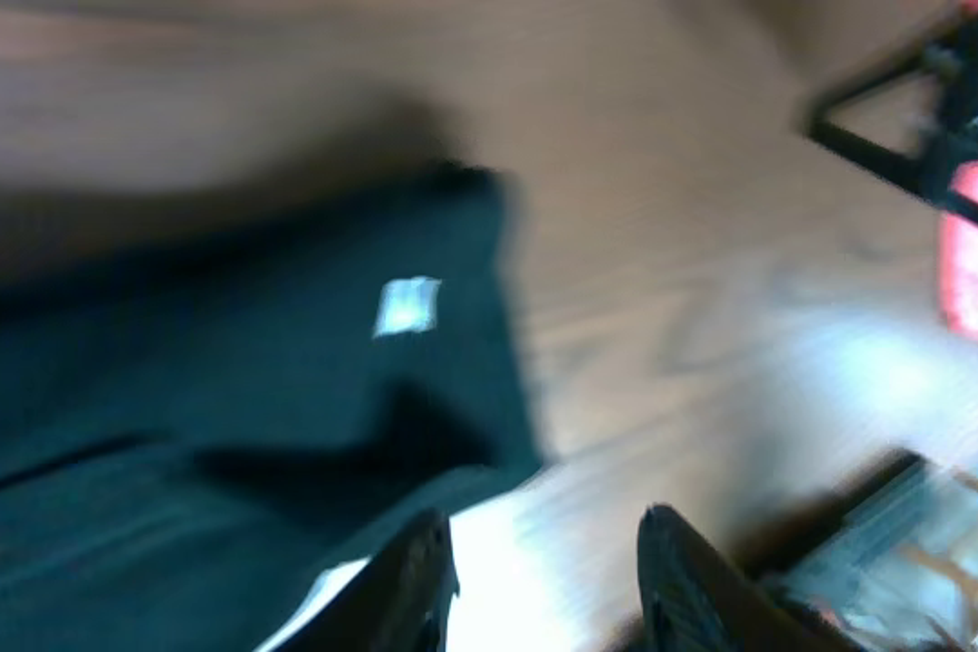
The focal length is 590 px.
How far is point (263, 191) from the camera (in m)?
0.234
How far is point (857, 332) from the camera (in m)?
0.426
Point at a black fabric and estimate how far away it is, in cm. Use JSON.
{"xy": [212, 441], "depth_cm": 24.4}
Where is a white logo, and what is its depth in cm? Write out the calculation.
Location: (406, 316)
Edge pixels: (381, 304), (435, 311)
Size in pixels = sqrt((435 - 381)^2 + (311 - 304)^2) = 54 px
True size ≈ 2.5 cm
Distance = focal length * true size / size in pixels = 590 * 2.5 / 54 = 27.3 cm
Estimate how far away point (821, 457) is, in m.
0.434
